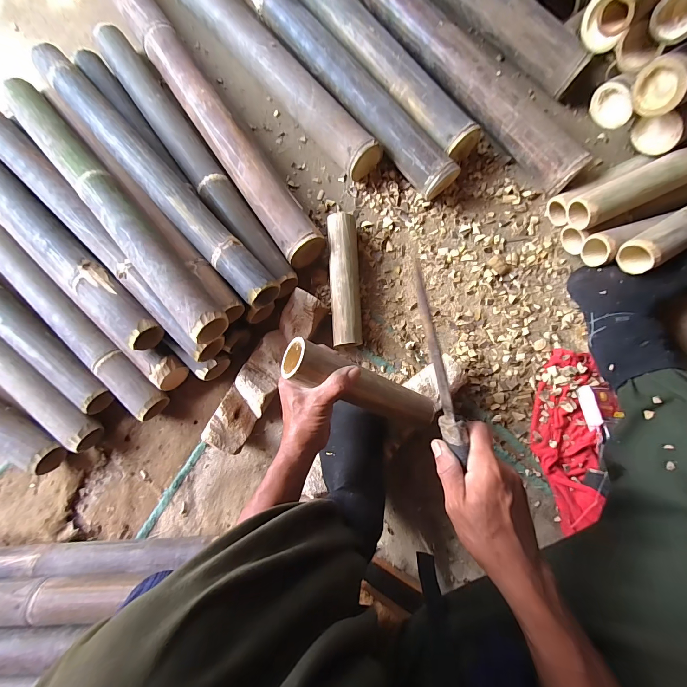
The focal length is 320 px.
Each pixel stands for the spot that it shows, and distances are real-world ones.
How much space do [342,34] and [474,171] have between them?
36.1 centimetres

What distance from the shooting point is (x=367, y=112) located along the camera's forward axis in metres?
0.590

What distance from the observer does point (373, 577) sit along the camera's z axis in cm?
51.7

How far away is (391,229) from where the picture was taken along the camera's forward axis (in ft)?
2.032

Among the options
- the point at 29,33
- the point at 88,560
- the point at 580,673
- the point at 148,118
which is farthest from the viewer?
the point at 29,33

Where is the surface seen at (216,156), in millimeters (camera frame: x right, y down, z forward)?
(-243, -357, 621)

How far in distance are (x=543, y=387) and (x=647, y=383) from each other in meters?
0.141

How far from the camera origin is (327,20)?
628 millimetres

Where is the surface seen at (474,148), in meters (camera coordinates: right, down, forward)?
(0.247, -0.369, 0.615)

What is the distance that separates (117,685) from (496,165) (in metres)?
0.783

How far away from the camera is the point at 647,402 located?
418mm

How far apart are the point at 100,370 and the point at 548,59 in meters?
0.965

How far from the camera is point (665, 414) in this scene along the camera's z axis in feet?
1.327

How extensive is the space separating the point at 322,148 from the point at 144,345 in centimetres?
48.9

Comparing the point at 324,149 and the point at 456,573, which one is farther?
the point at 324,149

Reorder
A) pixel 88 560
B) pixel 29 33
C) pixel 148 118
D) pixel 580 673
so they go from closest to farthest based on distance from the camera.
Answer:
pixel 580 673 → pixel 88 560 → pixel 148 118 → pixel 29 33

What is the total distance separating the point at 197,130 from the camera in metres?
0.628

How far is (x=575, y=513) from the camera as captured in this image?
19.91 inches

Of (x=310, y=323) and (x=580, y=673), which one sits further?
(x=310, y=323)

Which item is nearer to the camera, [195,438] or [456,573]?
[456,573]

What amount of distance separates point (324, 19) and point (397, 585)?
3.346 ft

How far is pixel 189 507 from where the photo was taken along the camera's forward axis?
0.578m

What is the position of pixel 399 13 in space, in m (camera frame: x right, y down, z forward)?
(0.105, -0.621, 0.611)
